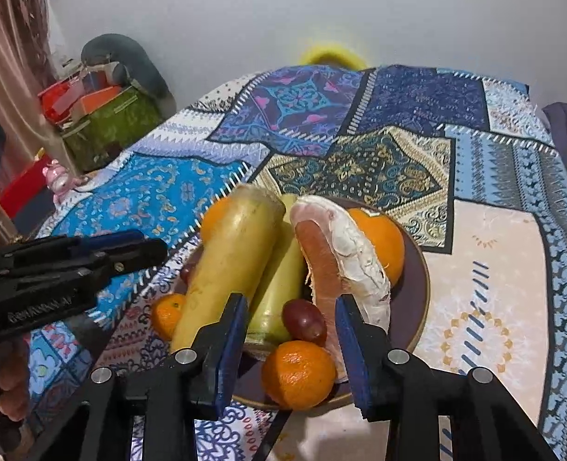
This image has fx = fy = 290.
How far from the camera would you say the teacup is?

No teacup in this image.

For the log: distance between the brown plate at column 419, row 297 and pixel column 143, row 94?

165 cm.

Quick check: how far is pixel column 85, row 133 from pixel column 109, row 84?

29 cm.

Give a pixel on a peeled pomelo wedge, and its distance along the optical axis in cm.

column 335, row 260, 14 cm

Which is farther away in this picture, pixel column 459, row 219 or pixel column 353, row 442?

Pixel column 459, row 219.

